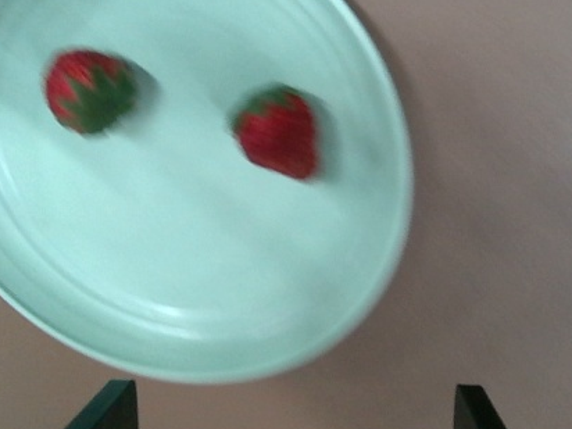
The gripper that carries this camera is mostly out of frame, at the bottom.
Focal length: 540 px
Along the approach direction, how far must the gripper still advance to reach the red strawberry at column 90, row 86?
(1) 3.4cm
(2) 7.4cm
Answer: (1) 3.4cm
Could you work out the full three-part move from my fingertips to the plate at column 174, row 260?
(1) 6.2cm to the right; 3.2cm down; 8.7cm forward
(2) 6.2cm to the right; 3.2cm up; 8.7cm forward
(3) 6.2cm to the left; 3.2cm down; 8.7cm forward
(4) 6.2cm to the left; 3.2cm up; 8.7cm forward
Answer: (4) 6.2cm to the left; 3.2cm up; 8.7cm forward
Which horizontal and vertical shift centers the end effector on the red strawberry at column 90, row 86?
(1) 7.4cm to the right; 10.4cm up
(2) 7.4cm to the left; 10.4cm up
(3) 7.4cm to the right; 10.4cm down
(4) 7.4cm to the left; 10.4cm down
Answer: (2) 7.4cm to the left; 10.4cm up
